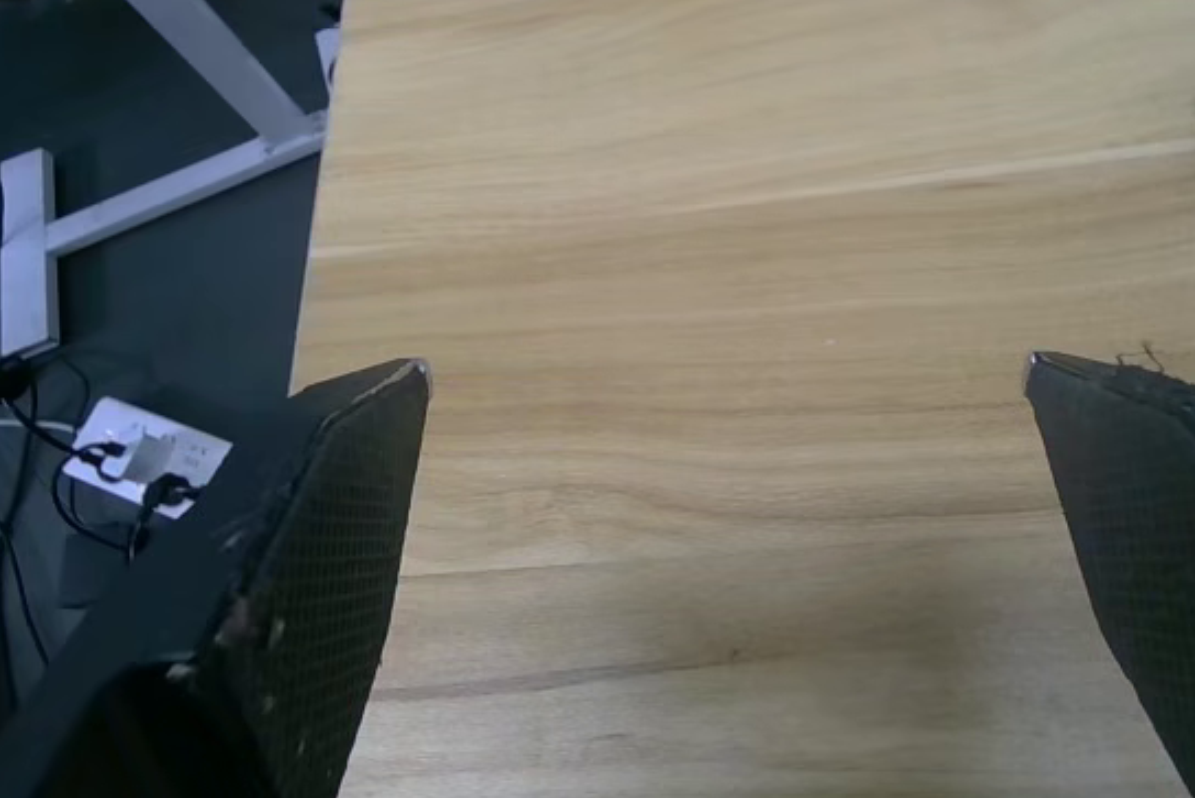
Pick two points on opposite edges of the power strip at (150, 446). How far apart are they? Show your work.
Actual size: about 9.1 cm
Edges: (131, 501), (162, 417)
Size in pixels = sqrt((162 - 131)^2 + (501 - 417)^2) = 90 px
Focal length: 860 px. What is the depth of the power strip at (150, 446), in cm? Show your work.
Depth = focal length * actual size / size in pixels = 860 * 9.1 / 90 = 87.0 cm
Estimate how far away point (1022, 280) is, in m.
0.183
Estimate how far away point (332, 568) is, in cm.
7.1
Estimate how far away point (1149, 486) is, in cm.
7.8
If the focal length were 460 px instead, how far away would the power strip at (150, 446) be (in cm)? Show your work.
Depth = focal length * actual size / size in pixels = 460 * 9.1 / 90 = 46.5 cm
